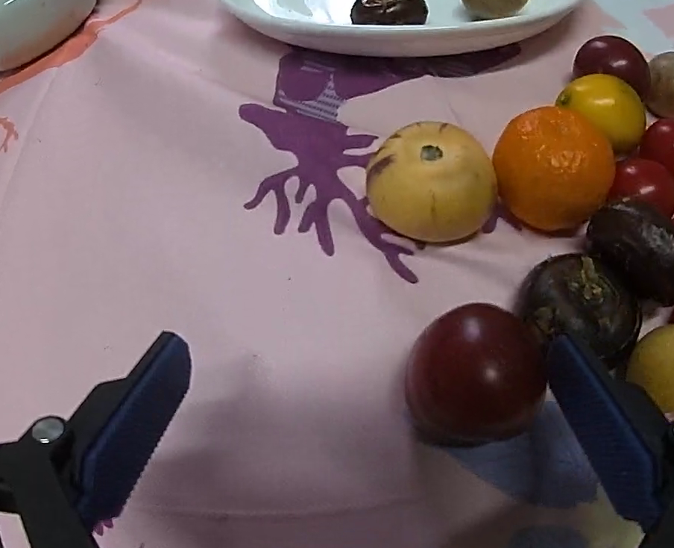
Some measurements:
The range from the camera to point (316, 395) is 5.7 inches.
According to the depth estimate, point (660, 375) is 4.2 inches from the camera.
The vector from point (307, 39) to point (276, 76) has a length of 1.2 inches.
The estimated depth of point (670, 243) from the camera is 4.5 inches.
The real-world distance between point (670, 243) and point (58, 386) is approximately 8.7 inches.
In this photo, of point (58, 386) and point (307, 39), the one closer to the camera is point (58, 386).
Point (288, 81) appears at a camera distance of 8.8 inches.
